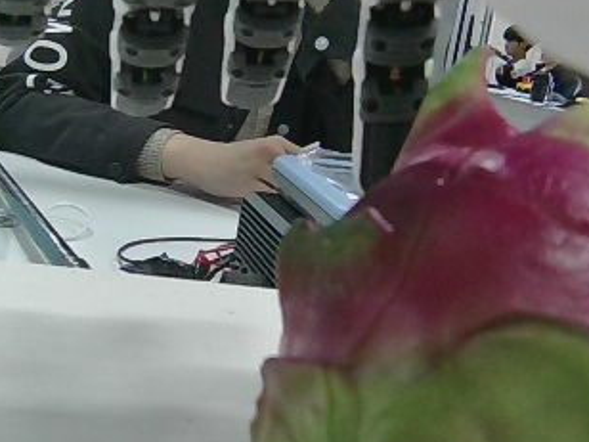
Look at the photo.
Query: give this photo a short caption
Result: dragon fruit near a robot gripper
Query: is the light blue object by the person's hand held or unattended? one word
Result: held
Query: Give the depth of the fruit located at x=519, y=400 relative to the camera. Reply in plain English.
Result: I'd say 4.6in.
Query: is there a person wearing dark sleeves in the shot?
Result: yes, someone in a dark jacket is reaching across the table.
